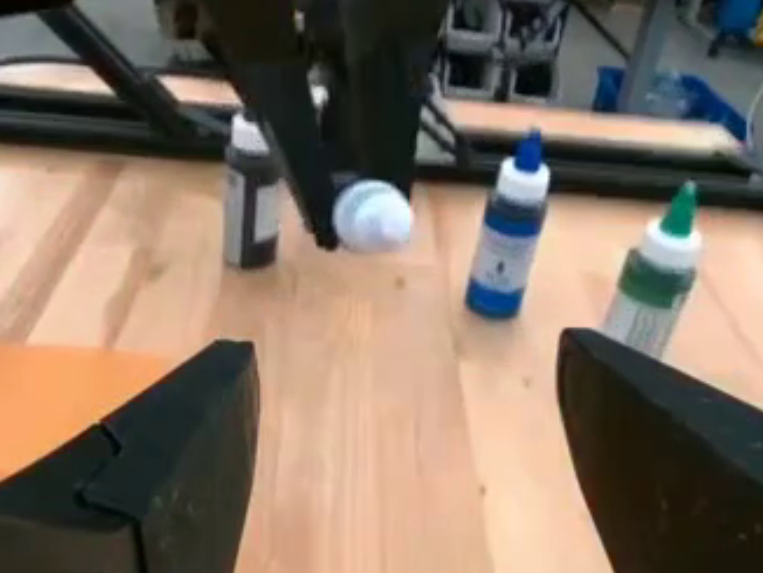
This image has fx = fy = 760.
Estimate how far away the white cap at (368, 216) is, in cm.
18.5
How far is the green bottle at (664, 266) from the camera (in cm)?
34.6
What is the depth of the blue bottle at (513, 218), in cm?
44.8
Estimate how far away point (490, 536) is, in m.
0.32
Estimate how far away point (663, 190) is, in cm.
59.8
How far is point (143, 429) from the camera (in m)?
0.07
